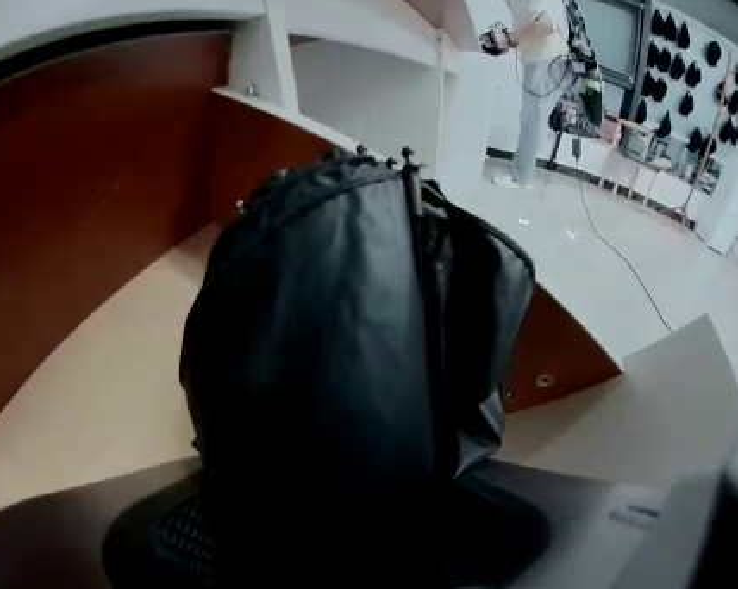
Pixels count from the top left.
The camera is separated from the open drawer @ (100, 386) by 8.8 cm.
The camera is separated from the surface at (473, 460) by 7.9 cm.
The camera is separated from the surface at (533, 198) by 177.7 cm.
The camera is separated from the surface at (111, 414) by 8.4 cm.
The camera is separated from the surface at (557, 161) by 221.6 cm.
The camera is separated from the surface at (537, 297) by 11.6 cm.
